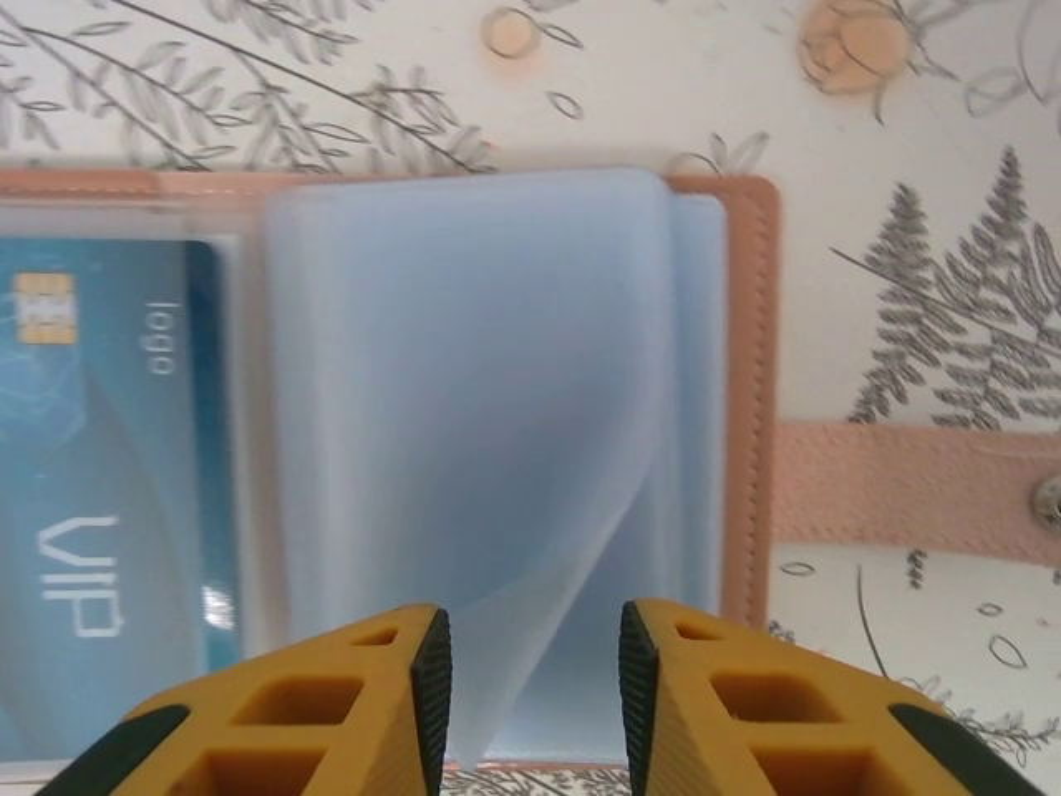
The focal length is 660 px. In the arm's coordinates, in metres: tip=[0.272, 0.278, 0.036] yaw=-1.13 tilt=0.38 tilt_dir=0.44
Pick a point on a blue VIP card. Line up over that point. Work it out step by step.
Blue VIP card: pixel (120, 606)
Going straight down, the gripper lands at: (536, 595)
Error right in the picture ≈ -0.069 m
Error up in the picture ≈ -0.001 m
Picture right, in the arm's axes = (cos(yaw), sin(yaw)) = (cos(-1.13), sin(-1.13)) = (0.427, -0.904)
Picture up, in the arm's axes = (-sin(yaw), cos(yaw)) = (0.904, 0.427)
Move = error right * picture right + error up * picture up = -0.069 * (0.427, -0.904) + (-0.001) * (0.904, 0.427) = (-0.030, 0.062) m
Target = tip + move = (0.272, 0.278) + (-0.030, 0.062) = (0.242, 0.340) m
Distance to move = sqrt((-0.030)^2 + 0.062^2) = 0.069 m
Lined up before the move (within 0.02 m)? 0.069 >= 0.02, so no
